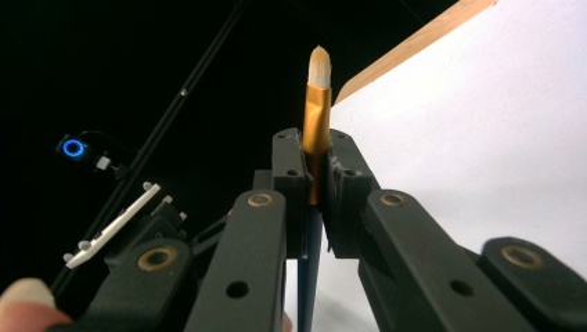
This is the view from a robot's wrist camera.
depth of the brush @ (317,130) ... 9.7 cm.
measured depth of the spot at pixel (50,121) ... 100.5 cm.
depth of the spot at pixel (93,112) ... 105.6 cm.
